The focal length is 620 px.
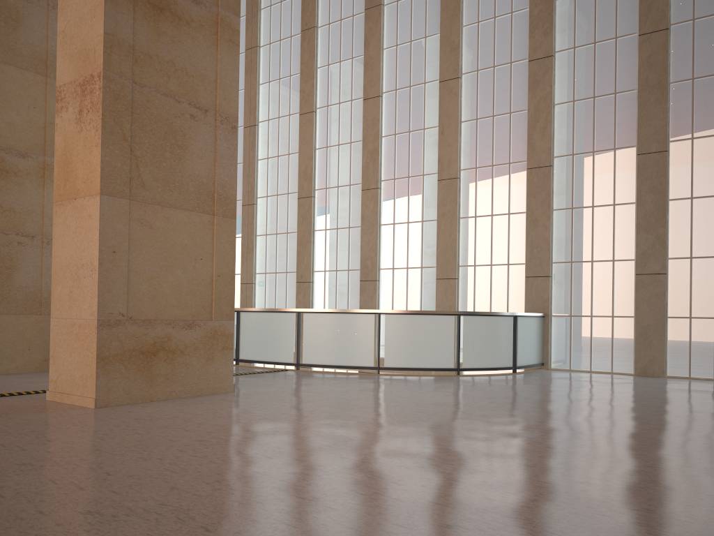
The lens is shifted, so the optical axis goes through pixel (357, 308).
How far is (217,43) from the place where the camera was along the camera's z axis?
481 inches

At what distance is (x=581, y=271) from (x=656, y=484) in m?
13.9

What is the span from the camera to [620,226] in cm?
1841

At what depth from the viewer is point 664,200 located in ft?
57.7

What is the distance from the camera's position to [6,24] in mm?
15275

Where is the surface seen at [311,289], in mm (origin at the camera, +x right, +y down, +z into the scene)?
(-1870, -786, 25263)

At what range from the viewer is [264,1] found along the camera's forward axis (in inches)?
1076

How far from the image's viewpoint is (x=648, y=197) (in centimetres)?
1784

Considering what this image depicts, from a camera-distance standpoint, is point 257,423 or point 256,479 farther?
point 257,423

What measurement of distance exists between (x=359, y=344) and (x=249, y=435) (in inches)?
355

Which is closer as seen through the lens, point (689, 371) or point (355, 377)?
point (355, 377)

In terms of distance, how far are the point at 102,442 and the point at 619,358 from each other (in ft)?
50.5

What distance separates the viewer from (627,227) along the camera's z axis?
60.0 feet

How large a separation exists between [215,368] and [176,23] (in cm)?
653

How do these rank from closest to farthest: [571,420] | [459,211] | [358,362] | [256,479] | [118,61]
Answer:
[256,479] < [571,420] < [118,61] < [358,362] < [459,211]

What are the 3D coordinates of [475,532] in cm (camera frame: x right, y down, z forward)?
(88, 166, 459)

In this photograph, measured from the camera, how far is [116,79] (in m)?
10.4

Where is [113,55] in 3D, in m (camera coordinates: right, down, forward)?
(-4.08, -4.24, 10.34)

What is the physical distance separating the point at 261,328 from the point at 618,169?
1168cm

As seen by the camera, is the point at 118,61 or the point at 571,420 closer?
the point at 571,420

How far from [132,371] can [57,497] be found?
560cm

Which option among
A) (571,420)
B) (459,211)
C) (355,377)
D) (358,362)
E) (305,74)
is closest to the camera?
(571,420)

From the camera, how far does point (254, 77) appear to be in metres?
27.4
